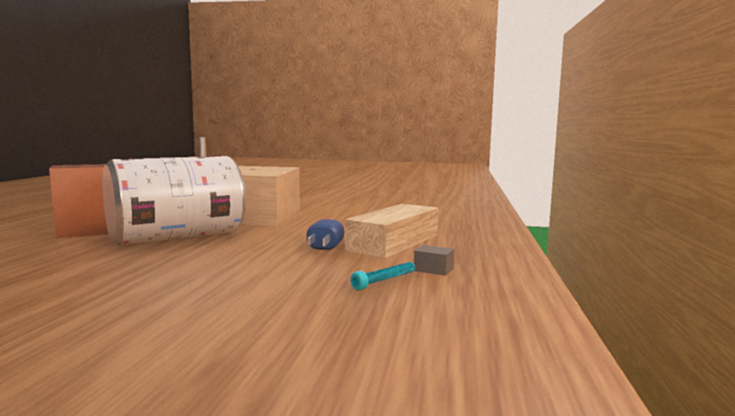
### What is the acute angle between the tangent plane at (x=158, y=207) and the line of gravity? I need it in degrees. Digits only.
2

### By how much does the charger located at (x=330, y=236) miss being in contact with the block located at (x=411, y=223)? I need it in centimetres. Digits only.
0.5

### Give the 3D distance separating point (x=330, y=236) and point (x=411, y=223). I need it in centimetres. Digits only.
7.3

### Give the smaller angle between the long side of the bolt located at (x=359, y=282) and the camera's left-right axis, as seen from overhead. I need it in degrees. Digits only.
43

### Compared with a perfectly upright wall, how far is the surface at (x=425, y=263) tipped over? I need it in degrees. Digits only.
0

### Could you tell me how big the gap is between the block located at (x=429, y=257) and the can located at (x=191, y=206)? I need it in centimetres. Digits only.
17.6

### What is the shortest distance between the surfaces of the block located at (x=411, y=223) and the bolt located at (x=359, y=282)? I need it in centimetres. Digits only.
4.6

